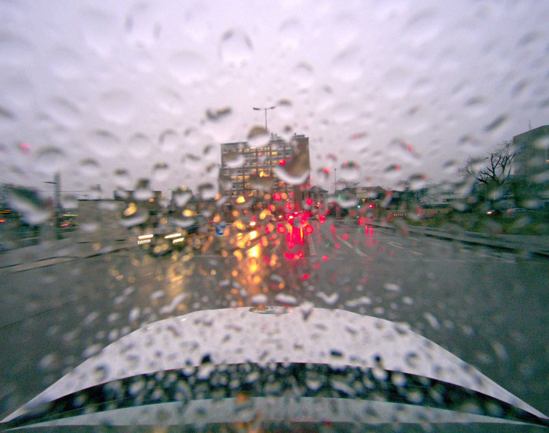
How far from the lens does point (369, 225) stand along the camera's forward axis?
41.4 m

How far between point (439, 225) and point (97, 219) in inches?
1040

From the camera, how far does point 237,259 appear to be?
10398 millimetres

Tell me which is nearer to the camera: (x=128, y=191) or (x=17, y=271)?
(x=17, y=271)

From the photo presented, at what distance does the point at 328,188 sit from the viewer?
42890mm

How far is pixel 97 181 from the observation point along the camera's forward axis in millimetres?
16116

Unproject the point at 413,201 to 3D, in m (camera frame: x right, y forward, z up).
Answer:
(38.56, 69.66, 4.07)

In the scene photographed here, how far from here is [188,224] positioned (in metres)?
10.1

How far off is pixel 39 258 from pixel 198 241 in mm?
6580

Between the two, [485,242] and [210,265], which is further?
[485,242]

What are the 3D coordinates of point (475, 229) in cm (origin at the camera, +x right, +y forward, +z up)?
(1318, 1668, -86)

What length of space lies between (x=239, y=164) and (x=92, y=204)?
12.2 metres

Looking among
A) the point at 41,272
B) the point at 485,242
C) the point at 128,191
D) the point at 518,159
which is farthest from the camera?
the point at 128,191

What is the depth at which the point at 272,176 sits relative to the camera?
5098 centimetres

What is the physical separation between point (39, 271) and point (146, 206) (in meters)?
38.4

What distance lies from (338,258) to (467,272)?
3375 millimetres

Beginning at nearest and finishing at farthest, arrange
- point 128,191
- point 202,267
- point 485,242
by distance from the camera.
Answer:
point 202,267 < point 485,242 < point 128,191

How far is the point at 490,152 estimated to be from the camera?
37.1m

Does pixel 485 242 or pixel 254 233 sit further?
pixel 485 242

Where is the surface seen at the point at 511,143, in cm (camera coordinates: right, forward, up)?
(3271, 3511, 997)

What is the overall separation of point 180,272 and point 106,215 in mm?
10313

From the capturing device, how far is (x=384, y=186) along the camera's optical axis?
40.4 metres

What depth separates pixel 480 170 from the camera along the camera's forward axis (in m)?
38.9
